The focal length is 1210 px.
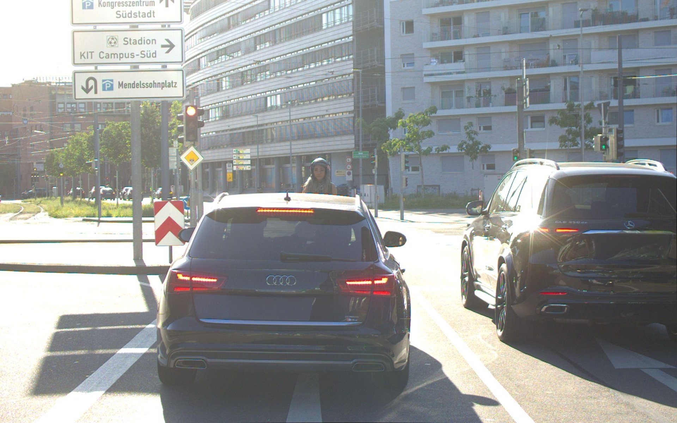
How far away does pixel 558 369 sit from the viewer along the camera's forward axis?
1018 cm

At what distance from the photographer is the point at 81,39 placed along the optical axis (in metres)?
21.4

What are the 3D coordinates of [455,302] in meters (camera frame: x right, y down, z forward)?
(1.51, 1.21, 15.30)

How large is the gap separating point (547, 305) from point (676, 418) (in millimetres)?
3076

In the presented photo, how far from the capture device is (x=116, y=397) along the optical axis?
850cm

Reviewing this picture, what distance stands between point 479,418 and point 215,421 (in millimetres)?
1757

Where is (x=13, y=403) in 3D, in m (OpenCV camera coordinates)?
(-2.26, 1.37, 8.48)

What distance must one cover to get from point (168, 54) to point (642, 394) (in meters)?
14.0

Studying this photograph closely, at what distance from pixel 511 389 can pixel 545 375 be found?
2.17 feet

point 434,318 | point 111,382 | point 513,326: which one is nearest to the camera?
point 111,382

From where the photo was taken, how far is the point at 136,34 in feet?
70.0

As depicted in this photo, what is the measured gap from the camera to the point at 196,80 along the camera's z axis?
21338 mm

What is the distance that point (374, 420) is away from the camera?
787 cm

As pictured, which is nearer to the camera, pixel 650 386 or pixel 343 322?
pixel 343 322

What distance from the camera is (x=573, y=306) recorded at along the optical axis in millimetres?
10843

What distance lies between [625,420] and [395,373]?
5.12 feet

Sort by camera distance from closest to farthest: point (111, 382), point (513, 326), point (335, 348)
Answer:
1. point (335, 348)
2. point (111, 382)
3. point (513, 326)

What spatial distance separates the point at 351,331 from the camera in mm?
8064

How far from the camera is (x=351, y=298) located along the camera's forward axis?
8.06 meters

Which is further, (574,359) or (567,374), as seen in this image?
(574,359)

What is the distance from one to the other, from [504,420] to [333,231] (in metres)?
1.74

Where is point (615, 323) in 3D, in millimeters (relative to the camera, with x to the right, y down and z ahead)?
(2519, 1039, 10909)

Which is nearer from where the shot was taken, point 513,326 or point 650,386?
point 650,386
